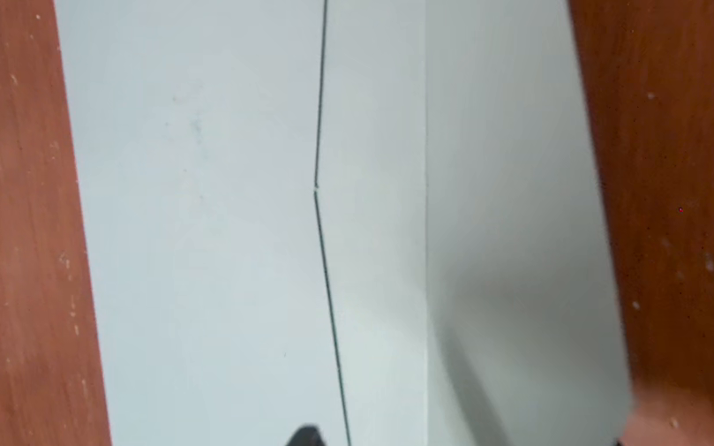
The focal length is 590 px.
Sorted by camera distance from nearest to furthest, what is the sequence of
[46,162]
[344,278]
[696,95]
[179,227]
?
[696,95]
[344,278]
[179,227]
[46,162]

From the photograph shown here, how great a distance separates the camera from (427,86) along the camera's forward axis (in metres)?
0.112

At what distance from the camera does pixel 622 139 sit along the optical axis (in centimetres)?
9.5

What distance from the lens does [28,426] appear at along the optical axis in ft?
0.790

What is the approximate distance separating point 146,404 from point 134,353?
0.050 ft

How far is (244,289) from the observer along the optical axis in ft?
0.518

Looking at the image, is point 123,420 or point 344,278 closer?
point 344,278

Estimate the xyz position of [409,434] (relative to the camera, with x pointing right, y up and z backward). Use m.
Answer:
(0.013, -0.043, -0.143)

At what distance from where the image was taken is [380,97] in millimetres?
118

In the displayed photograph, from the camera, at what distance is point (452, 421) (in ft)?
0.442

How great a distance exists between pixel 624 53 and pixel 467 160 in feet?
0.115

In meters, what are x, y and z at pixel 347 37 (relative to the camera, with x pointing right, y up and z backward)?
(-0.002, 0.035, -0.118)

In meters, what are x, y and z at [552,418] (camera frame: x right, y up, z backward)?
(0.039, -0.035, -0.121)

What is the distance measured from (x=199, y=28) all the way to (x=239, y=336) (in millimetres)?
72

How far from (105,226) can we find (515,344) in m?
0.120

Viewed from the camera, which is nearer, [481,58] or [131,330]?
[481,58]

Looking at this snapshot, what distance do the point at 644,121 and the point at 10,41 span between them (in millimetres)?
174

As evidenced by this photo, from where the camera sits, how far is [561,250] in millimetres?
108

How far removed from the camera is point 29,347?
0.225 metres

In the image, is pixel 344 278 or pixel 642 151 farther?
pixel 344 278

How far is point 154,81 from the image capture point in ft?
0.502

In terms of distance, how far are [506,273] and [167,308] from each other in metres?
0.101

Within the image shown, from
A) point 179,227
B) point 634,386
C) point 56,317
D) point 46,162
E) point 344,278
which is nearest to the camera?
point 634,386
